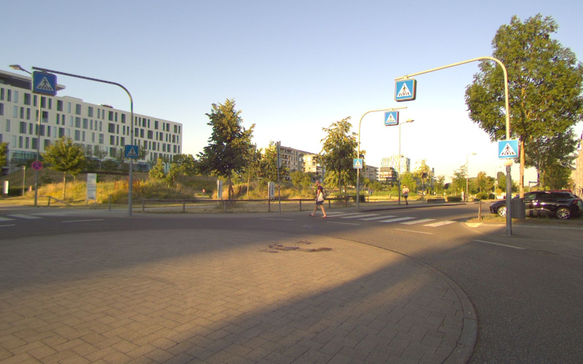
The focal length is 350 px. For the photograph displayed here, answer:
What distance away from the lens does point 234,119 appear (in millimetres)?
21600

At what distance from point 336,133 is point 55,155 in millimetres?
23053

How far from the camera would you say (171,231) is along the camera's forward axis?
33.2ft

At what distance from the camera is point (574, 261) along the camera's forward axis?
733 centimetres

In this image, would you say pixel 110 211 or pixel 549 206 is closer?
pixel 110 211

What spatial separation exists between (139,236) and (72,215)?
25.2 ft

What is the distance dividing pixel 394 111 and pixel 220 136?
10.7 metres

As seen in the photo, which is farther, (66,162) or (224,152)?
(66,162)

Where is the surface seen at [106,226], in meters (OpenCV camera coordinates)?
(-6.20, 1.43, 11.43)

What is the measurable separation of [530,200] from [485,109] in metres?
7.13

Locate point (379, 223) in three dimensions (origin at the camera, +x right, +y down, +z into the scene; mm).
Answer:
(3457, 1551, 13933)

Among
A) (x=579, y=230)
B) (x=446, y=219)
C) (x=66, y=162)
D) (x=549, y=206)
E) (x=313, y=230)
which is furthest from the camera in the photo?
(x=66, y=162)

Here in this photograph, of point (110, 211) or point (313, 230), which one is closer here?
point (313, 230)

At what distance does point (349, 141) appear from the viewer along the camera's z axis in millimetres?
26694

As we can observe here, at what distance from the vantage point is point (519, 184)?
1724 centimetres

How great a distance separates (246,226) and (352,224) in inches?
160

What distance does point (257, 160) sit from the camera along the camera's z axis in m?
39.7

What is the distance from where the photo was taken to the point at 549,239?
33.5 feet

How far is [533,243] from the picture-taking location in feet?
31.7

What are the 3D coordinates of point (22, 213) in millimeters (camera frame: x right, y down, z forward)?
(-12490, 1392, 15734)

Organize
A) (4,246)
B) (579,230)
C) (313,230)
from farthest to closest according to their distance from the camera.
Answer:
(579,230) > (313,230) > (4,246)

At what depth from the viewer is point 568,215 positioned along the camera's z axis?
17.8 metres

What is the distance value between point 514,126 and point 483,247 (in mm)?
9904
